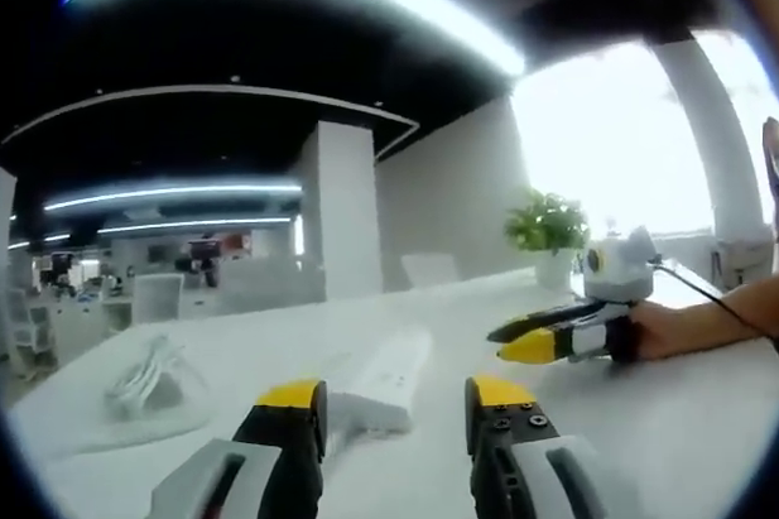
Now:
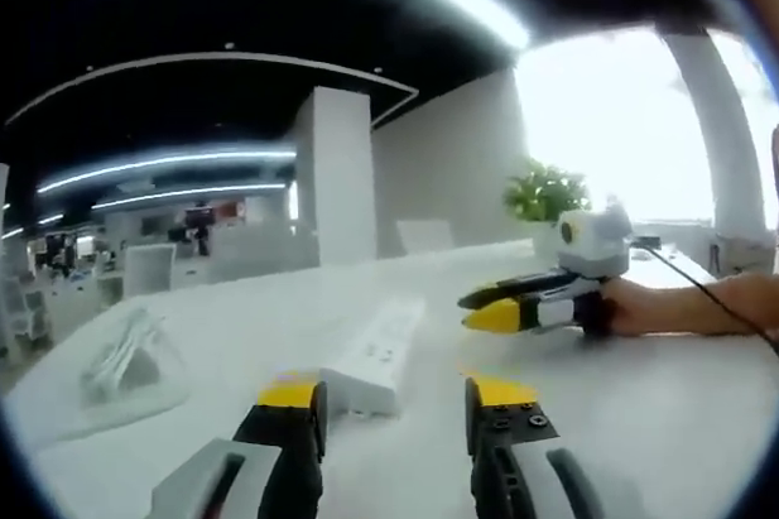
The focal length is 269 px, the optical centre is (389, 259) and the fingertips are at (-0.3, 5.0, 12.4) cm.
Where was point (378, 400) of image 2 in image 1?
[392, 419]
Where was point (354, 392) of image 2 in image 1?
[370, 412]
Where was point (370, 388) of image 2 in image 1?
[385, 408]
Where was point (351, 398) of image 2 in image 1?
[368, 417]
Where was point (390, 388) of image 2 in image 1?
[403, 407]
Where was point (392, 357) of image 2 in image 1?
[404, 382]
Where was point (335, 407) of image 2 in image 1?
[351, 426]
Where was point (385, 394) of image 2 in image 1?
[399, 413]
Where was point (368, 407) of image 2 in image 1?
[383, 425]
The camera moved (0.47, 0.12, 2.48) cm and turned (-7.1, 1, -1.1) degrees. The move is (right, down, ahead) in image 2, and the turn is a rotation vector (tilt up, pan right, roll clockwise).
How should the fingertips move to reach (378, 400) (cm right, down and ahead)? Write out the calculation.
Match in image 1: (392, 419)
Lens distortion: too large to triangulate
Depth ≈ 16.2 cm
Right of the camera ≈ -0.7 cm
Down from the camera ≈ 9.4 cm
From the fingertips = (right, down, depth) - fingertips = (-0.7, 9.4, 16.2) - (-0.3, 5.0, 12.4) = (-0.4, 4.4, 3.8) cm
Between the fingers? no
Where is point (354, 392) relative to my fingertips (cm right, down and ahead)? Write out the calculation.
Match in image 1: (370, 412)
Lens distortion: too large to triangulate
Depth ≈ 16.5 cm
Right of the camera ≈ -2.4 cm
Down from the camera ≈ 8.9 cm
From the fingertips = (right, down, depth) - fingertips = (-2.4, 8.9, 16.5) - (-0.3, 5.0, 12.4) = (-2.1, 3.9, 4.1) cm
Between the fingers? no
